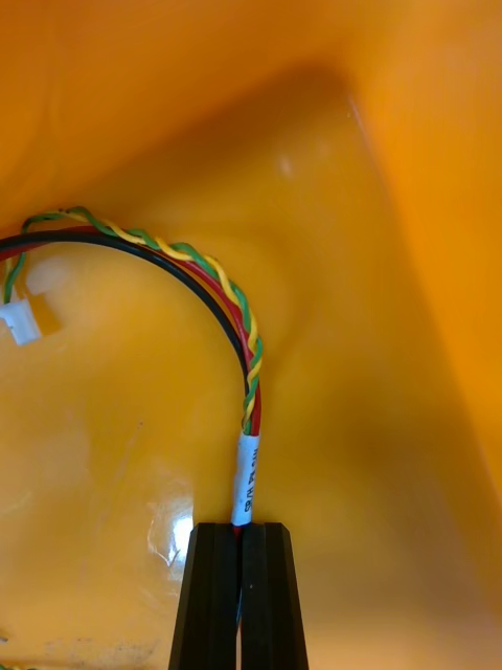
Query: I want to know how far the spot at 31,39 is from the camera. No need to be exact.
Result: 7 centimetres
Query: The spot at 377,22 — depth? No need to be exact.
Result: 7 centimetres
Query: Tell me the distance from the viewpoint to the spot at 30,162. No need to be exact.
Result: 7 centimetres
